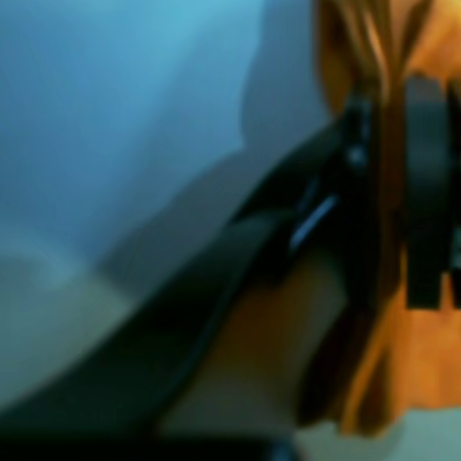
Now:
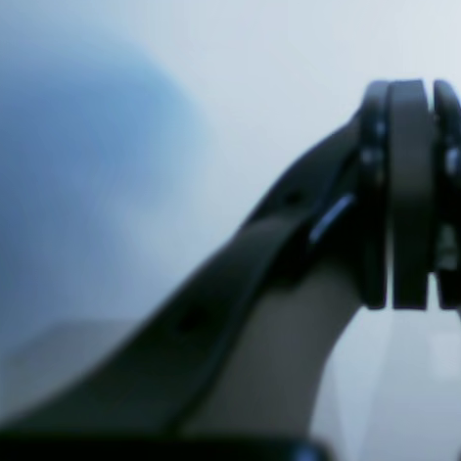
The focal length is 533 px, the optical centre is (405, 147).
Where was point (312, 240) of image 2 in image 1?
on the gripper
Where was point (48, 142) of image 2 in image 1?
[147, 152]
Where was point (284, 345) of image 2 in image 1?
on the gripper
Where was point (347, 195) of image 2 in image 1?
on the gripper
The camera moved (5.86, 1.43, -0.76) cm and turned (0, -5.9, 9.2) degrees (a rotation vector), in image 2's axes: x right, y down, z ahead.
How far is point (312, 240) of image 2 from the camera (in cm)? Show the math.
Match in image 1: it moves with the camera, so can't triangulate
Estimated depth ≈ 8.0 cm
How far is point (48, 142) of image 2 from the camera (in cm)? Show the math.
Match in image 1: (147, 152)
Lens distortion: small
Without the rotation = (147, 152) rotated by (0, 5.9, -9.2) degrees = (215, 187)
Disparity in x = 215 − 48 = 167 px
Pixels from centre = 215 − 405 = -190 px
Depth = (focal length × move right − pixels from centre × move ahead) ÷ disparity = (533 × 5.86 − (-190) × (-0.76)) ÷ 167 = (3123.38 − 144.4) ÷ 167 = 2978.98 ÷ 167 = 17.8 cm
